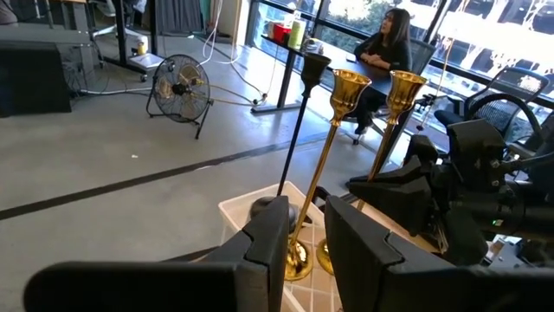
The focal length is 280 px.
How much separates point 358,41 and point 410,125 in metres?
1.696

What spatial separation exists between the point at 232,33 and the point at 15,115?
10.453ft

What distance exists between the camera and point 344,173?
2.408 m

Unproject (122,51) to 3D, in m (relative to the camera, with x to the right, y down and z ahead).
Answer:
(-1.610, -1.098, 2.851)

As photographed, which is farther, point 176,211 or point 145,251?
point 176,211

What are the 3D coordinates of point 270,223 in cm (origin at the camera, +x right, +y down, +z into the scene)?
(-0.3, 1.8, 8.0)

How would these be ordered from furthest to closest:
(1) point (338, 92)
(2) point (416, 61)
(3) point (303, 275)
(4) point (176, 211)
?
1. (2) point (416, 61)
2. (4) point (176, 211)
3. (3) point (303, 275)
4. (1) point (338, 92)

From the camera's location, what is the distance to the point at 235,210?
408mm

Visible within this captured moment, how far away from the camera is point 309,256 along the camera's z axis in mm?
361

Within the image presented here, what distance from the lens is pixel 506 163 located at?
24.3 centimetres

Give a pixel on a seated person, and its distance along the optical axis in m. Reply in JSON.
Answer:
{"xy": [387, 39], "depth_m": 2.500}

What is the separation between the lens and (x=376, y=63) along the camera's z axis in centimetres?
253.7

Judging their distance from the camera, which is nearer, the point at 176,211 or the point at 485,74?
the point at 176,211

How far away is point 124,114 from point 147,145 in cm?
48.7

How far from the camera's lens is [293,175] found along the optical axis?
87.64 inches

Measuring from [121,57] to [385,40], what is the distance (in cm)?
261.4

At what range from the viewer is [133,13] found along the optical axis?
3.187m

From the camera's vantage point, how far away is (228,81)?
3.491 meters
